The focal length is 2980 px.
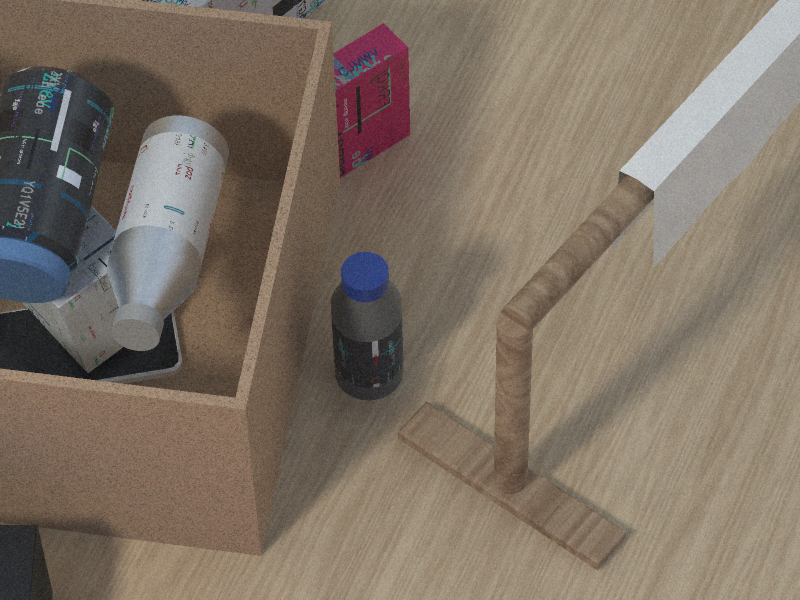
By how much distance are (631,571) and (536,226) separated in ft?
0.903

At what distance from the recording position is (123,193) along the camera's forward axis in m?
2.044

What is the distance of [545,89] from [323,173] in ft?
0.704

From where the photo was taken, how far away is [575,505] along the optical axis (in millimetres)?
1884

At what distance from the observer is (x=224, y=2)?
2.042 meters

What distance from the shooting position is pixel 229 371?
1958 mm

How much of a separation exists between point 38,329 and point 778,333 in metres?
0.490

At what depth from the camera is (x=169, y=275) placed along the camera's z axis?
1.835m

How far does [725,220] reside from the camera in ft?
6.649

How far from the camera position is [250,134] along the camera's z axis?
2.010m

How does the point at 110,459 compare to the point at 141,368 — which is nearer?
the point at 110,459

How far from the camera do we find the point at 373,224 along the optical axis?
79.89 inches

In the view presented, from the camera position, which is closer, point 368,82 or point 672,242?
point 672,242

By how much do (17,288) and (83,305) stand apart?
0.163ft

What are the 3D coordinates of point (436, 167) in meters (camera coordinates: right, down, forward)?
(0.025, -0.092, 2.057)

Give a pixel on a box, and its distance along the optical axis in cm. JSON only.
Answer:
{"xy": [371, 96], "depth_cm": 200.7}

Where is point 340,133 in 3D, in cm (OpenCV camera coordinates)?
(-4.0, -11.3, 201.3)
